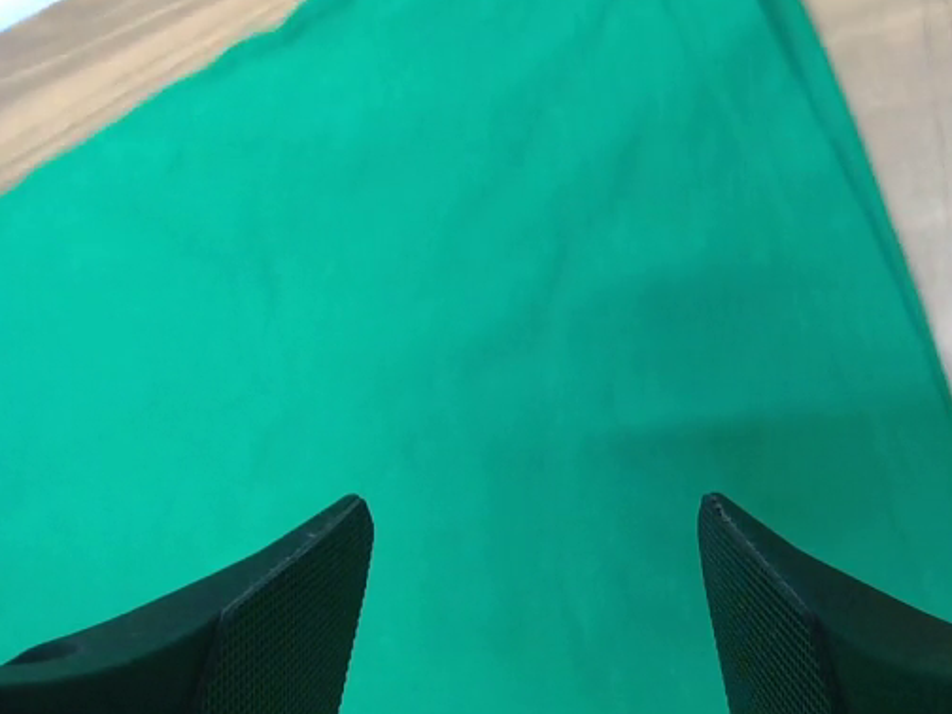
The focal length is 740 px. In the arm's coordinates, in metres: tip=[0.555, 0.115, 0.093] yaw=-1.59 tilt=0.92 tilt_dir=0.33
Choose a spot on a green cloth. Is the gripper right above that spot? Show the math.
Green cloth: pixel (510, 250)
Going straight down, the gripper lands at: (634, 477)
Offset right in the picture ~ -0.036 m
Offset up in the picture ~ 0.066 m
Picture right, in the arm's axes = (cos(yaw), sin(yaw)) = (cos(-1.59), sin(-1.59)) = (-0.019, -1.000)
Picture up, in the arm's axes = (-sin(yaw), cos(yaw)) = (1.000, -0.019)
Move = offset right * picture right + offset up * picture up = -0.036 * (-0.019, -1.000) + 0.066 * (1.000, -0.019) = (0.067, 0.035) m
Target = tip + move = (0.555, 0.115) + (0.067, 0.035) = (0.622, 0.150) m
Length of the move = sqrt(0.067**2 + 0.035**2) = 0.076 m
Lined up (within 0.02 m)? 0.076 >= 0.02, so no
